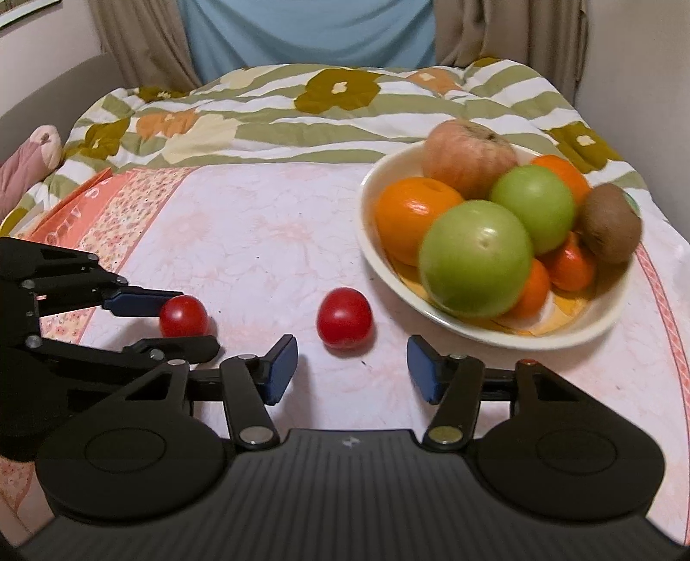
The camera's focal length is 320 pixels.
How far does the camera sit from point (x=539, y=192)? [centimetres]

15 cm

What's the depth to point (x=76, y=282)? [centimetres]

13 cm

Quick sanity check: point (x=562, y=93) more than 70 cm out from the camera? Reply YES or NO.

YES

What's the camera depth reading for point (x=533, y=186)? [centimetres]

15 cm

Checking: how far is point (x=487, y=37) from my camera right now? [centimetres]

81 cm

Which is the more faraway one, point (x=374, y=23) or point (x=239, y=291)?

point (x=374, y=23)

